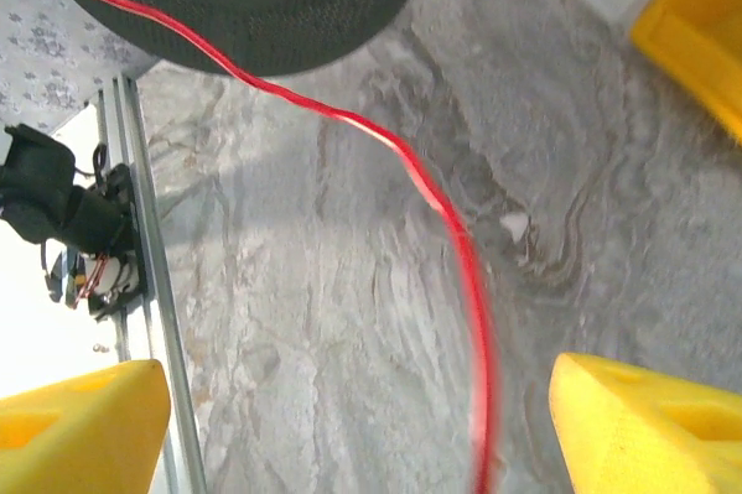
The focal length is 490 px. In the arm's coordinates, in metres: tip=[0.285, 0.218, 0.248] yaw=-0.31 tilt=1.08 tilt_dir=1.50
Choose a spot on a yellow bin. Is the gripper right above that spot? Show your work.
Yellow bin: pixel (698, 57)
Going straight down, the gripper lands at: (528, 468)
Gap right in the picture: about 0.152 m
Gap up in the picture: about 0.210 m
Picture right, in the arm's axes = (cos(yaw), sin(yaw)) = (cos(-0.31), sin(-0.31)) = (0.952, -0.305)
Picture up, in the arm's axes = (-sin(yaw), cos(yaw)) = (0.305, 0.952)
Move = gap right * picture right + gap up * picture up = 0.152 * (0.952, -0.305) + 0.210 * (0.305, 0.952) = (0.209, 0.154) m
New position = tip + move = (0.285, 0.218) + (0.209, 0.154) = (0.494, 0.372) m
Length of the move = sqrt(0.209^2 + 0.154^2) = 0.260 m
Lined up (within 0.02 m)? 0.260 >= 0.02, so no
